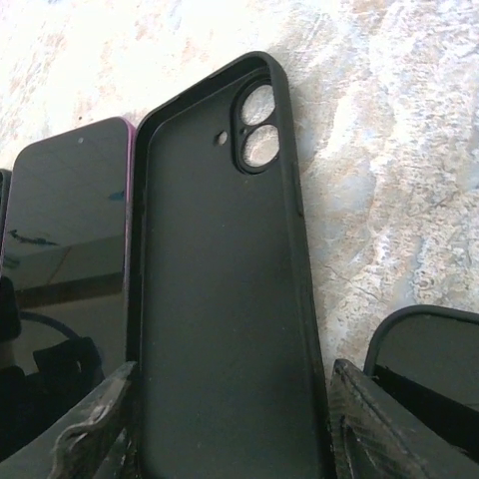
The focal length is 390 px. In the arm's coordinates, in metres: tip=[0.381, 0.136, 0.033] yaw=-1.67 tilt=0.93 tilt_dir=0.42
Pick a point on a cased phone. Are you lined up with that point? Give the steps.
Cased phone: at (465, 379)
Spot straight below the gripper: (282, 380)
Error right in the image ≈ 0.046 m
Error up in the image ≈ 0.001 m
Image right, in the arm's axes = (cos(yaw), sin(yaw)) = (cos(-1.67), sin(-1.67)) = (-0.099, -0.995)
Image up, in the arm's axes = (-sin(yaw), cos(yaw)) = (0.995, -0.099)
Move = error right × image right + error up × image up = 0.046 × (-0.099, -0.995) + 0.001 × (0.995, -0.099) = (-0.004, -0.046) m
New position = tip + move = (0.381, 0.136) + (-0.004, -0.046) = (0.377, 0.090) m
Length of the move = √((-0.004)² + (-0.046)²) = 0.046 m
Lined up (within 0.02 m)? 0.046 ≥ 0.02, so no
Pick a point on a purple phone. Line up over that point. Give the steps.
Purple phone: at (66, 289)
Spot straight below the gripper: (282, 380)
Error right in the image ≈ -0.101 m
Error up in the image ≈ 0.036 m
Image right, in the arm's axes = (cos(yaw), sin(yaw)) = (cos(-1.67), sin(-1.67)) = (-0.099, -0.995)
Image up, in the arm's axes = (-sin(yaw), cos(yaw)) = (0.995, -0.099)
Move = error right × image right + error up × image up = -0.101 × (-0.099, -0.995) + 0.036 × (0.995, -0.099) = (0.046, 0.097) m
New position = tip + move = (0.381, 0.136) + (0.046, 0.097) = (0.427, 0.233) m
Length of the move = √(0.046² + 0.097²) = 0.107 m
Lined up before the move (within 0.02 m)? 0.107 ≥ 0.02, so no
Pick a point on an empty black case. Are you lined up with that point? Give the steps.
Empty black case: at (221, 299)
Spot straight below the gripper: (282, 380)
Error right in the image ≈ -0.023 m
Error up in the image ≈ 0.026 m
Image right, in the arm's axes = (cos(yaw), sin(yaw)) = (cos(-1.67), sin(-1.67)) = (-0.099, -0.995)
Image up, in the arm's axes = (-sin(yaw), cos(yaw)) = (0.995, -0.099)
Move = error right × image right + error up × image up = -0.023 × (-0.099, -0.995) + 0.026 × (0.995, -0.099) = (0.028, 0.020) m
New position = tip + move = (0.381, 0.136) + (0.028, 0.020) = (0.409, 0.156) m
Length of the move = √(0.028² + 0.020²) = 0.034 m
Lined up (within 0.02 m)? 0.034 ≥ 0.02, so no
